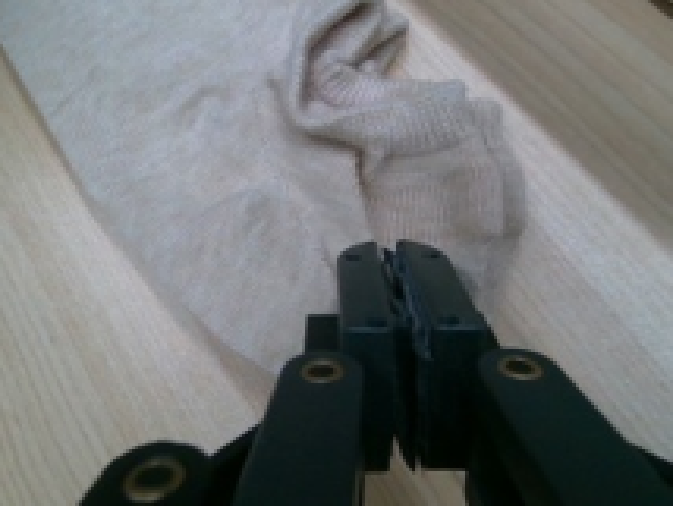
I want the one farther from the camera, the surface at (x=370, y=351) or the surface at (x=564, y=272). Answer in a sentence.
The more distant is the surface at (x=564, y=272).
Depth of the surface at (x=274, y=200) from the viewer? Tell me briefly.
Roughly 4.6 inches.
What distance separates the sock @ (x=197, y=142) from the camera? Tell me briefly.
Around 5.3 inches.
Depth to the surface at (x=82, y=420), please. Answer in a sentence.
It's 4.6 inches away.
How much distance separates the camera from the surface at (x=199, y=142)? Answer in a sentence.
It's 5.3 inches away.
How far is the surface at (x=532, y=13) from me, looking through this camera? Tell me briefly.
Approximately 5.3 inches.
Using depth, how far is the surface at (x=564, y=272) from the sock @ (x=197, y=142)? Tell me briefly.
Close to 3.7 inches.
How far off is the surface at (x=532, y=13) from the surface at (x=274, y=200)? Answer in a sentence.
They're about 3.3 inches apart.
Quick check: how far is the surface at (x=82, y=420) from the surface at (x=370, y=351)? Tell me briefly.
Looks like 3.4 inches.
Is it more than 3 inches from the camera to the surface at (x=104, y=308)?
yes
